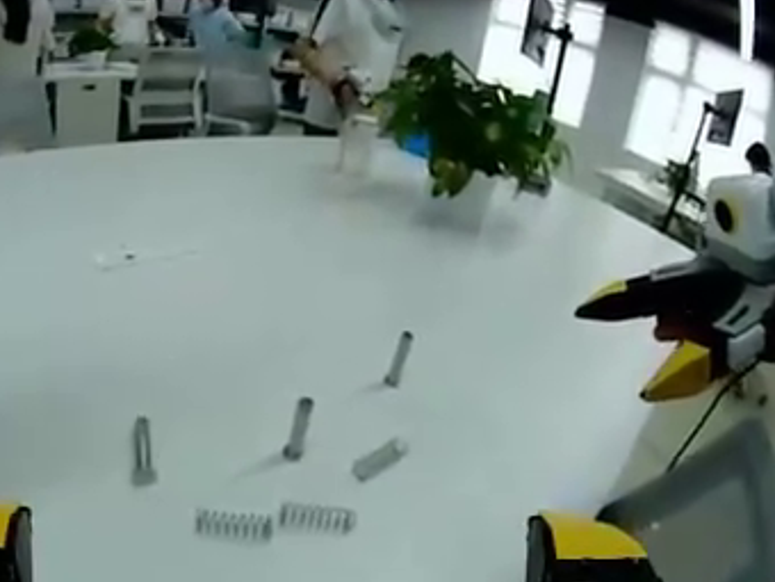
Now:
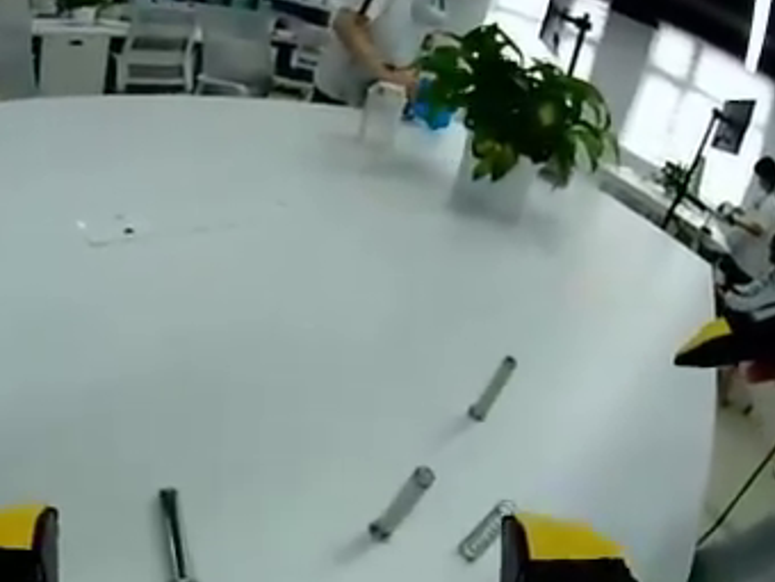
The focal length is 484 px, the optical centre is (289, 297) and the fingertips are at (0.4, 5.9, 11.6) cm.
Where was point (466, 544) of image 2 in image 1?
[358, 467]
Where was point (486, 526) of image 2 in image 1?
[378, 455]
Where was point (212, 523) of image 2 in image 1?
[180, 459]
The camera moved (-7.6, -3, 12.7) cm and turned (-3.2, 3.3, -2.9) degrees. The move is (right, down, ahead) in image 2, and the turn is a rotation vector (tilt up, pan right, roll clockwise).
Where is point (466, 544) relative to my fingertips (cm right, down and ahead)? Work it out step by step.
In image 1: (358, 467)
Lens distortion: too large to triangulate
Depth by eye: about 24.5 cm
Right of the camera: about 10.4 cm
Down from the camera: about 14.5 cm
Offset = (right, down, depth) - fingertips = (10.4, 14.5, 24.5) - (0.4, 5.9, 11.6) = (10.0, 8.6, 12.9) cm
Between the fingers? no
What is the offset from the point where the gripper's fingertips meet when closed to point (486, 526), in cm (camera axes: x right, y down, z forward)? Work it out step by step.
In image 1: (378, 455)
Lens distortion: too large to triangulate
Depth by eye: about 25.6 cm
Right of the camera: about 12.1 cm
Down from the camera: about 14.0 cm
Offset = (right, down, depth) - fingertips = (12.1, 14.0, 25.6) - (0.4, 5.9, 11.6) = (11.7, 8.1, 14.0) cm
Between the fingers? no
